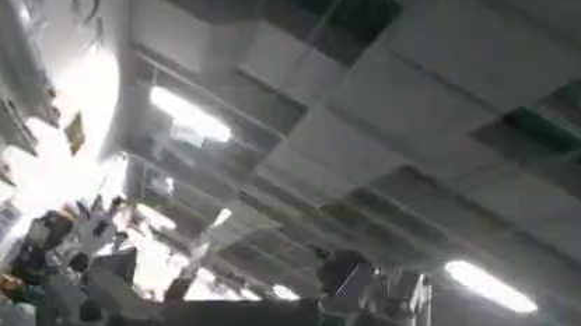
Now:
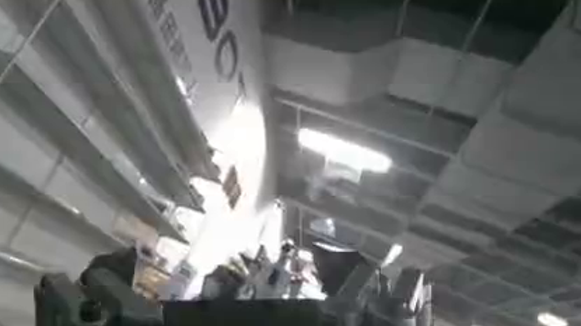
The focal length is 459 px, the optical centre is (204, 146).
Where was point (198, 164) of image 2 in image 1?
[36, 104]
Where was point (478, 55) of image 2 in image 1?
[319, 51]
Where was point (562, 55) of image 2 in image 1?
[378, 66]
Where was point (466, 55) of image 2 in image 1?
[310, 49]
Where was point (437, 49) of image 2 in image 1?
[286, 37]
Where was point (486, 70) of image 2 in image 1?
[322, 66]
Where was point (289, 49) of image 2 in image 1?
[153, 5]
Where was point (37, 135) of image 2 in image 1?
out of view
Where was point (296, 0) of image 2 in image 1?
out of view
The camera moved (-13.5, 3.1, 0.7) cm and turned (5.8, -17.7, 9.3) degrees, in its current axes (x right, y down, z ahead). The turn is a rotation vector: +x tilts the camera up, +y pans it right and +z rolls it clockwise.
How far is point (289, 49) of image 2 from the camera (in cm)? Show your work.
Same point in image 1: (153, 5)
Lens distortion: small
Without the rotation = (153, 5) rotated by (-5.8, 17.7, -9.3) degrees = (277, 52)
Disparity in x = 277 - 289 = -12 px
Pixels from centre = 277 - 204 = 73 px
Depth = (focal length * move right - pixels from centre * move ahead) / disparity = (459 * (-13.5) - 73 * 0.7) / (-12) = (-6196.5 - 51.1) / (-12) = -6247.6 / (-12) = 520.6 cm
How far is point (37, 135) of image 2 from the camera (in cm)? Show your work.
Same point in image 1: out of view, so can't triangulate
Estimated depth ≈ 226.9 cm
